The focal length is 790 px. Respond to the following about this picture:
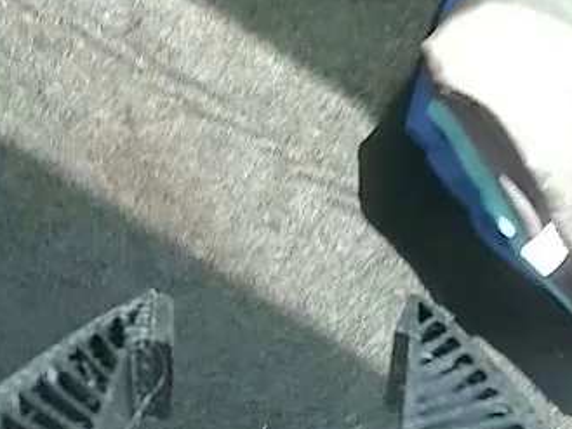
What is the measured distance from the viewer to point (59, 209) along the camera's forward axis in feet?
0.998

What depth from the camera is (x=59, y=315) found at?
299 mm

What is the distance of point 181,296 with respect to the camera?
316 mm

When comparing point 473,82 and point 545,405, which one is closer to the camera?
point 473,82

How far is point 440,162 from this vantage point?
0.335 m

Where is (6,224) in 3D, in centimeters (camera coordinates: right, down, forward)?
(-10.8, 0.4, 29.7)

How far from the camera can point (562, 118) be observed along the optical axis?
0.292m

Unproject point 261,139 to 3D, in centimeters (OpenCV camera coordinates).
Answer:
(-1.0, -3.2, 33.4)

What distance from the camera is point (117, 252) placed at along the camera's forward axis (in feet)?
1.015

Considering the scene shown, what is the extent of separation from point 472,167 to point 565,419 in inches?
5.03

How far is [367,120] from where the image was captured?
0.350 metres

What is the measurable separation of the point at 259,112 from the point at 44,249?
10.7 centimetres

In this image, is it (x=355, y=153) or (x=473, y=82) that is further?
(x=355, y=153)

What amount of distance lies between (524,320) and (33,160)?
0.221m

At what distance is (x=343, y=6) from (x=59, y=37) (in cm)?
12.5

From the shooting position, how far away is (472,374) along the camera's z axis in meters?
0.114

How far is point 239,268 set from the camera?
0.324m

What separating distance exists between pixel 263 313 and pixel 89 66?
124 millimetres

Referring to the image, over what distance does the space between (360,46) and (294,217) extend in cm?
8.3

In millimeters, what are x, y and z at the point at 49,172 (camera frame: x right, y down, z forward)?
(-93, -16, 304)
